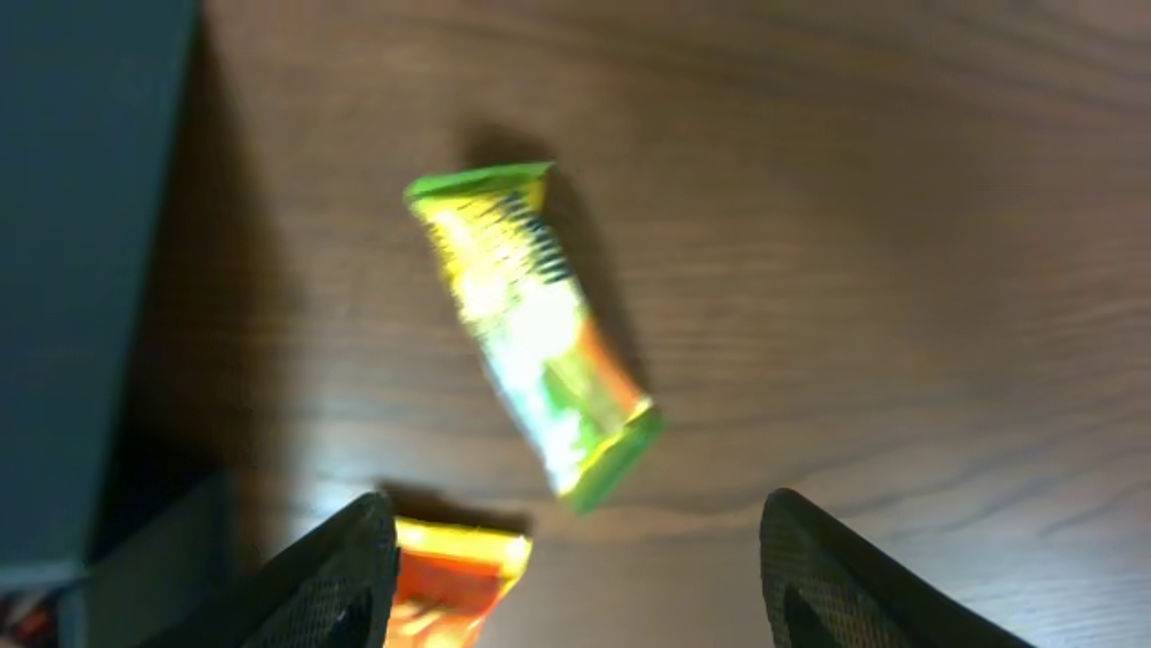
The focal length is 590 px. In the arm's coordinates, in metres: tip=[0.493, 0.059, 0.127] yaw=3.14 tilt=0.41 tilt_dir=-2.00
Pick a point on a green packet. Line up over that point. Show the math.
Green packet: at (533, 324)
Going straight down, the gripper lands at: (509, 391)
Gap right in the image ≈ 0.004 m
Gap up in the image ≈ 0.029 m
Image right, in the arm's axes = (cos(yaw), sin(yaw)) = (cos(3.14), sin(3.14)) = (-1.000, 0.002)
Image up, in the arm's axes = (-sin(yaw), cos(yaw)) = (-0.002, -1.000)
Move = gap right × image right + gap up × image up = 0.004 × (-1.000, 0.002) + 0.029 × (-0.002, -1.000) = (-0.004, -0.029) m
Goal = tip + move = (0.493, 0.059) + (-0.004, -0.029) = (0.489, 0.030) m
Length of the move = √((-0.004)² + (-0.029)²) = 0.029 m
Lined up already (within 0.02 m)? 0.029 ≥ 0.02, so no
